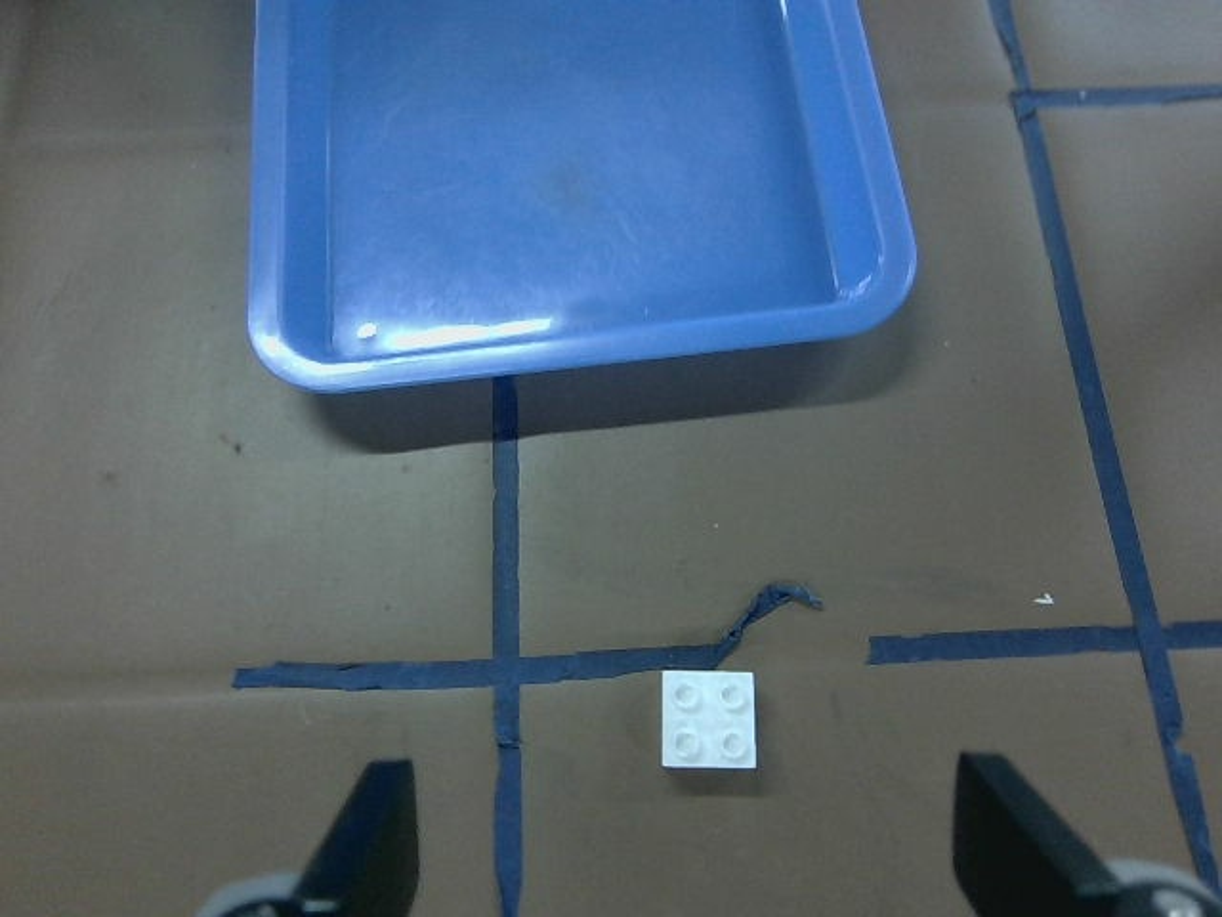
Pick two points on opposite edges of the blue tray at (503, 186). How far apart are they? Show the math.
True size ~ 26.5 cm
Edges: (252, 195), (902, 195)
Size in pixels = 902 - 252 = 650 px
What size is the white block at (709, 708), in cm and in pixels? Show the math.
True size ~ 3.1 cm
Edges: (709, 671), (709, 767)
Size in pixels = 767 - 671 = 96 px
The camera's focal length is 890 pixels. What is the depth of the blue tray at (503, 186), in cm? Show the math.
Distance = focal length * true size / size in pixels = 890 * 26.5 / 650 = 36.3 cm
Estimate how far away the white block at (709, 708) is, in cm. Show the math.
Distance = focal length * true size / size in pixels = 890 * 3.1 / 96 = 28.7 cm
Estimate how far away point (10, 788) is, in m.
0.322
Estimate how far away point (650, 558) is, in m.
0.343
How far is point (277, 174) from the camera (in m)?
0.374
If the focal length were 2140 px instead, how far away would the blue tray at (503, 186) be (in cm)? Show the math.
Distance = focal length * true size / size in pixels = 2140 * 26.5 / 650 = 87.2 cm
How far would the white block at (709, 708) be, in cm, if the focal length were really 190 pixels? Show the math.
Distance = focal length * true size / size in pixels = 190 * 3.1 / 96 = 6.1 cm
